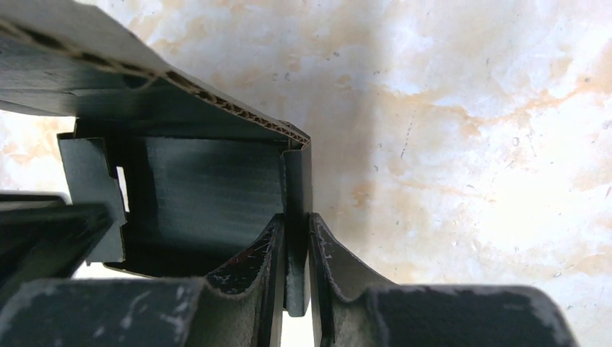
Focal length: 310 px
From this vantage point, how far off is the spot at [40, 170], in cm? About 23.7 cm
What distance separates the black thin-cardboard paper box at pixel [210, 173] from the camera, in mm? About 158 mm
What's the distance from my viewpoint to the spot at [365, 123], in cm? About 15.9 cm
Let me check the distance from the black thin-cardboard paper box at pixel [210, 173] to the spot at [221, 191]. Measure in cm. About 1.1 cm
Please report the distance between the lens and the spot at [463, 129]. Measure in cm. About 14.6 cm
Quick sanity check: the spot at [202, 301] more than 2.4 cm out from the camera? Yes
